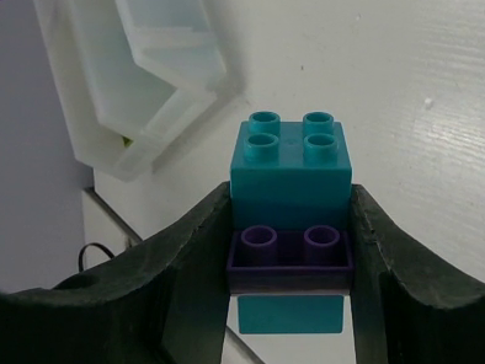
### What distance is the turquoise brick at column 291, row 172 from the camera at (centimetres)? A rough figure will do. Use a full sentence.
The turquoise brick at column 291, row 172 appears at a camera distance of 12 cm.

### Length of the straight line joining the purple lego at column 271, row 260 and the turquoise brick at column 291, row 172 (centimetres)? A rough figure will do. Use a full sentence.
From the purple lego at column 271, row 260 to the turquoise brick at column 291, row 172 it is 2 cm.

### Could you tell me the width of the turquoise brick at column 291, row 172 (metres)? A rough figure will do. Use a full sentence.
The turquoise brick at column 291, row 172 is roughly 0.03 m across.

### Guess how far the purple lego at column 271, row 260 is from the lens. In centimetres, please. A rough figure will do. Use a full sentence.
Relative to the camera, the purple lego at column 271, row 260 sits at a depth of 12 cm.

